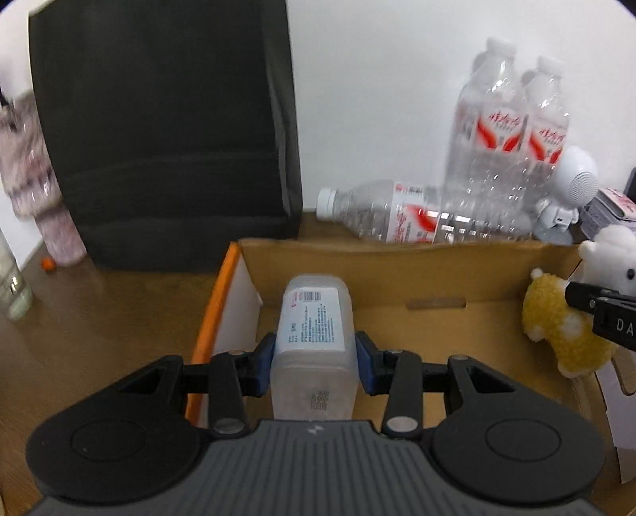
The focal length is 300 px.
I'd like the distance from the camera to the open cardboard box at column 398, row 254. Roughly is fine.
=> Close to 21 cm.
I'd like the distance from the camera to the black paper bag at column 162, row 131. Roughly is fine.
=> Close to 19 cm.
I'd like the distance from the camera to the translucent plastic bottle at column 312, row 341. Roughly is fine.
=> Close to 13 cm.
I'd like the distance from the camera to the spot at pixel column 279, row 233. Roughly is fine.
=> Close to 25 cm.
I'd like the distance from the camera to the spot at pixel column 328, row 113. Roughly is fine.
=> Close to 29 cm.
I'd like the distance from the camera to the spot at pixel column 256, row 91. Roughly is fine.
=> Close to 17 cm.
